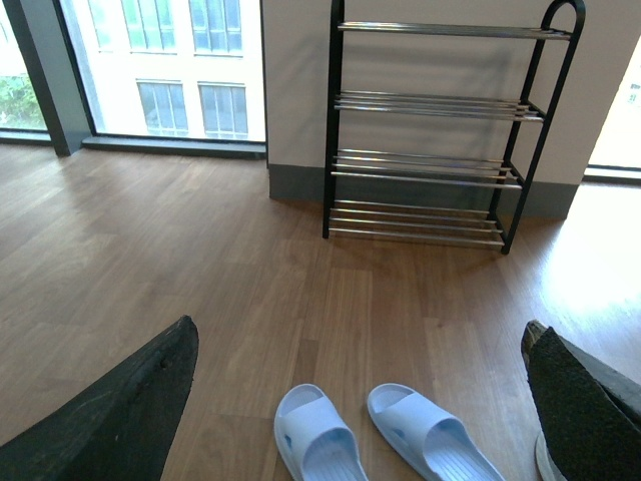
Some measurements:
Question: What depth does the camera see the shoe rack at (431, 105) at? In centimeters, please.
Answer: 104.6 centimeters.

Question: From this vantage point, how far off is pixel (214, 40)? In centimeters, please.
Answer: 161.7 centimeters.

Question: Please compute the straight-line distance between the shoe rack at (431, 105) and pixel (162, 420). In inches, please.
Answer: 43.1 inches.

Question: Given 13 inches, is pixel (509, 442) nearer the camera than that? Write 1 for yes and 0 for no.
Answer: 0

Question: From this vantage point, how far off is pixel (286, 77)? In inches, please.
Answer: 43.5 inches.

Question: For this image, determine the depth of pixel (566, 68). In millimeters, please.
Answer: 792 millimeters.

